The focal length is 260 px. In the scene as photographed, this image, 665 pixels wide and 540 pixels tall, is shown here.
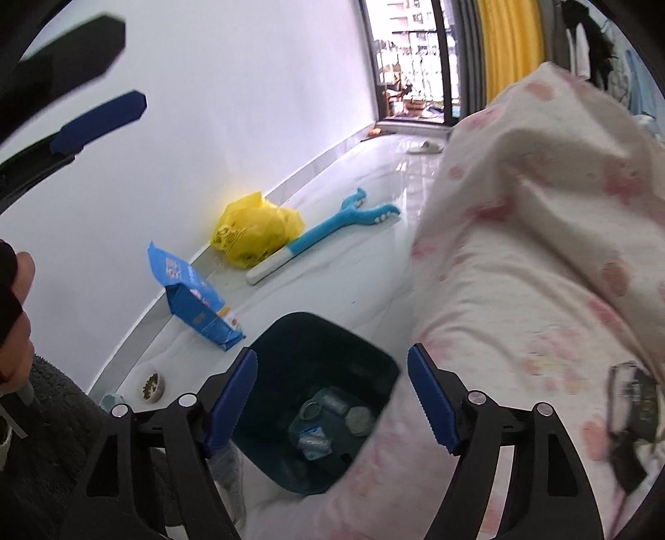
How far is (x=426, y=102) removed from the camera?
2210 millimetres

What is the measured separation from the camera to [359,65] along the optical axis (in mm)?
1413

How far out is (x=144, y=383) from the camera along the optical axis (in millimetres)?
644

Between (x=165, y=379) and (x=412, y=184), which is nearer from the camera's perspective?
(x=165, y=379)

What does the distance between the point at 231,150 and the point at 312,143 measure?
562 mm

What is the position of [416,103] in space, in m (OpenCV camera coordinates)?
(0.924, -1.926, 2.192)

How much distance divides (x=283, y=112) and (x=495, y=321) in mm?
1266

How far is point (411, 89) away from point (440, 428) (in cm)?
319.3

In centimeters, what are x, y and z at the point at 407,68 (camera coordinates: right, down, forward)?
(86.5, -240.7, 206.9)

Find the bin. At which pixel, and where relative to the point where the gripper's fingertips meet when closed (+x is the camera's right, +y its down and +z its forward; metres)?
(316, 398), offset (-0.038, 0.240, 0.420)

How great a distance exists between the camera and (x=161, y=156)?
0.640 metres

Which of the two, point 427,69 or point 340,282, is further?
point 427,69

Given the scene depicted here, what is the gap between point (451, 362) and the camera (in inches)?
6.00

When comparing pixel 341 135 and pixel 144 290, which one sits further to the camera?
pixel 341 135

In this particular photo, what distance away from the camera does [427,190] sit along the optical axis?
1.097 metres

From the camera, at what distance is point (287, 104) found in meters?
1.029

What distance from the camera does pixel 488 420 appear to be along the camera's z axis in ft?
0.187

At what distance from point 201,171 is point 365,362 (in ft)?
2.830
